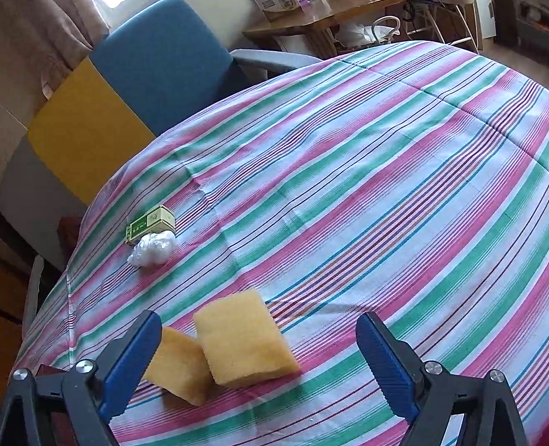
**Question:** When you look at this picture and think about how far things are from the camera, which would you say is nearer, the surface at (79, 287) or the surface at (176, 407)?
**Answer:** surface at (176, 407)

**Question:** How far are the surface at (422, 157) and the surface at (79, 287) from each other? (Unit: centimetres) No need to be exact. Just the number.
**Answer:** 56

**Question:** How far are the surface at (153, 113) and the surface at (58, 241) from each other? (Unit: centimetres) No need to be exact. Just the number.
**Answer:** 66

